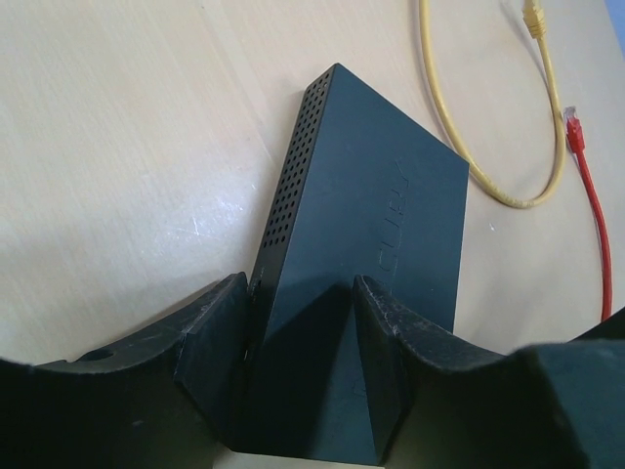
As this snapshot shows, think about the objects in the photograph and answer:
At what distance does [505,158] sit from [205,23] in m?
0.232

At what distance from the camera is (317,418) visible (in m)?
0.133

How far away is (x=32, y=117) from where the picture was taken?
0.121 m

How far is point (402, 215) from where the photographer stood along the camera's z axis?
17.3 cm

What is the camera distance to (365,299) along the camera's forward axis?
4.57 inches

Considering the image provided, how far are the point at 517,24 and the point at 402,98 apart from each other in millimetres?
204

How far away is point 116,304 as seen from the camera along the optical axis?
0.413 ft

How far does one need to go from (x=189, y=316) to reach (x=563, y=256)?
326 mm

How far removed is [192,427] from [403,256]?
0.113 m

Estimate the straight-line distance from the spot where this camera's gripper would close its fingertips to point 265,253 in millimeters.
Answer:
18

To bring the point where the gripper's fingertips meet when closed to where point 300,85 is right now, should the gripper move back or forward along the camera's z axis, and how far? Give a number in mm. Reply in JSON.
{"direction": "forward", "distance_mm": 36}

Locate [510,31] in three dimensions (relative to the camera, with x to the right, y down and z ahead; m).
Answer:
(0.171, -0.183, 0.332)

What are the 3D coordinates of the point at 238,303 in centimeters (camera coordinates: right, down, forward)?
(-2.6, 2.2, 13.1)

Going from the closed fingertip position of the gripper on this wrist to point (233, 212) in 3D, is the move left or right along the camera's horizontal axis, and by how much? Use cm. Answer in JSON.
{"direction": "left", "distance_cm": 2.7}

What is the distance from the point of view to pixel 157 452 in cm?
7.1

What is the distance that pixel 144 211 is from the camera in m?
0.135

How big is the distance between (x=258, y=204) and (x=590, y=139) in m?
0.406

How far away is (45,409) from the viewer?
4.4cm

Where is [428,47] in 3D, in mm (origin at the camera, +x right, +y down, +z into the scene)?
(72, -123, 241)

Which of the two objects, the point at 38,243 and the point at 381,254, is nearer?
the point at 38,243

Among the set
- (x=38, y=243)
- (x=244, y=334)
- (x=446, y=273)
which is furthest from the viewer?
(x=446, y=273)

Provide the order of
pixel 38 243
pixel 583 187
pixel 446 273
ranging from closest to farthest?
pixel 38 243 < pixel 446 273 < pixel 583 187

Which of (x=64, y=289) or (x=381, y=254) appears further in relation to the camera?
(x=381, y=254)

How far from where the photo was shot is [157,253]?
136mm

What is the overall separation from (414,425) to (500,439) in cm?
2.7

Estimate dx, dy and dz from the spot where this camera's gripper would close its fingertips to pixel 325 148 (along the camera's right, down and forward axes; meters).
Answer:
(0.010, -0.053, 0.004)

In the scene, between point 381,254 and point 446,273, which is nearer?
point 381,254
